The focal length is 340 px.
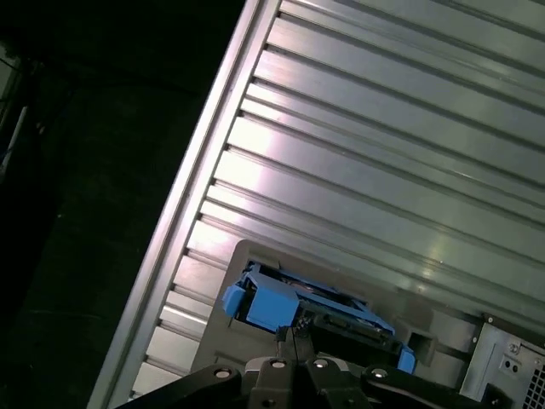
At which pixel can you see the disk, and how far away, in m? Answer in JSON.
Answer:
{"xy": [269, 302], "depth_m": 0.197}

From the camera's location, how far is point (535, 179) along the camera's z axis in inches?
14.18

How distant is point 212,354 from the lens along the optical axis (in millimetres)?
342

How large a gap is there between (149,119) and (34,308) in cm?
77.4

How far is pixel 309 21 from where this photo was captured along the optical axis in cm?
36.9

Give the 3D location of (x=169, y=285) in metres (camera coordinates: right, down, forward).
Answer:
(-0.110, 0.081, 0.355)

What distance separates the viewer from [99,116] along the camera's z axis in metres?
1.200

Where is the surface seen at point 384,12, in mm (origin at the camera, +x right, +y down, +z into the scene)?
(123, -216, 368)

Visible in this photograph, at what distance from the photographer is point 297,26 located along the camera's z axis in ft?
1.210

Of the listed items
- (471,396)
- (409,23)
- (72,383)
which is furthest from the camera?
(72,383)

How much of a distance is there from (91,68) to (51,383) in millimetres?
1116

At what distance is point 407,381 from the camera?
10.8 centimetres

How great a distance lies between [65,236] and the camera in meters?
1.182

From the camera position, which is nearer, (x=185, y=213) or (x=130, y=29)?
(x=185, y=213)

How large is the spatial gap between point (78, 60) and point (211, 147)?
1075 millimetres

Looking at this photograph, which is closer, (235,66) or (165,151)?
(235,66)

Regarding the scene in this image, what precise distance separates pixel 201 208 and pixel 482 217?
0.990 ft

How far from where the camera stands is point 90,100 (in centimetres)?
120.2
